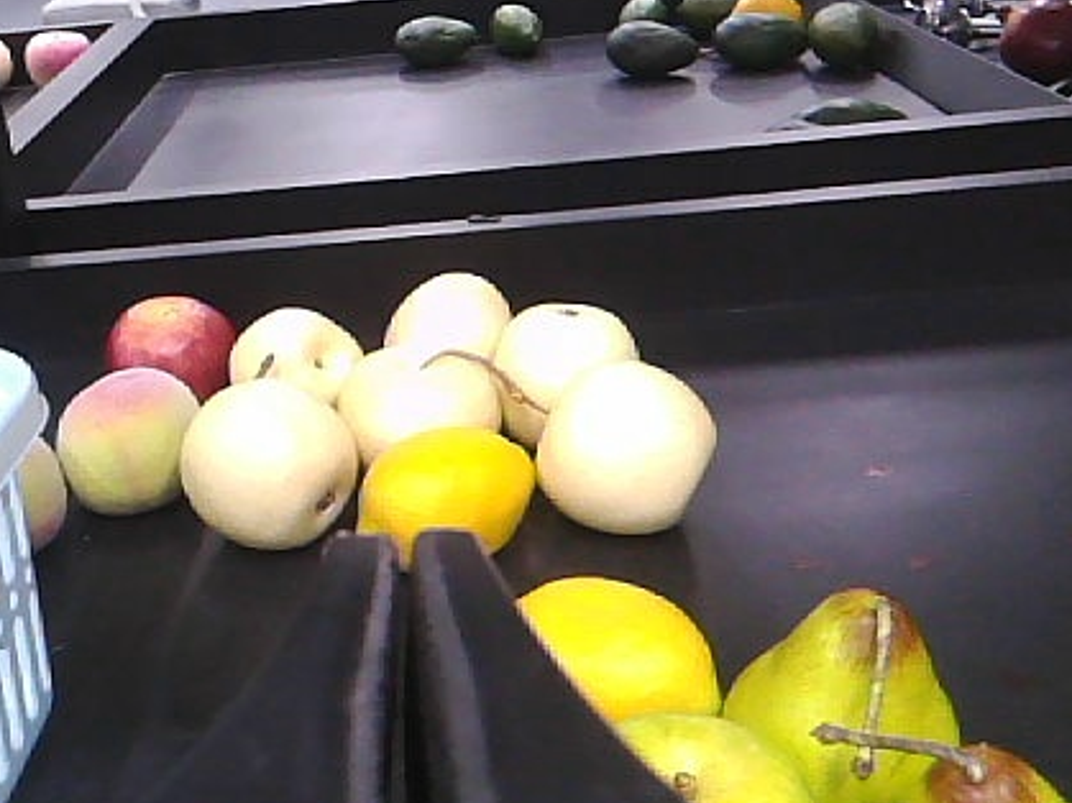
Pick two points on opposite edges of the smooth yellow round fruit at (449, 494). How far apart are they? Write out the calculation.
Actual span ≈ 8.0 cm
Opposite edges: (359, 494), (530, 494)
Span in the image = 530 - 359 = 171 px
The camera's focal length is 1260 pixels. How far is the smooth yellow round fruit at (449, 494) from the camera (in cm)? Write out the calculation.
Distance = focal length × actual span / span in the image = 1260 × 8.0 / 171 = 58.9 cm
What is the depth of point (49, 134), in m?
1.183
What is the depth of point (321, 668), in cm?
9.0
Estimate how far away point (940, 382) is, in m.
0.712
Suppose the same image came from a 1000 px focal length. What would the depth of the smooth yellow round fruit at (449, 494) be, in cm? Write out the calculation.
Distance = focal length × actual span / span in the image = 1000 × 8.0 / 171 = 46.8 cm
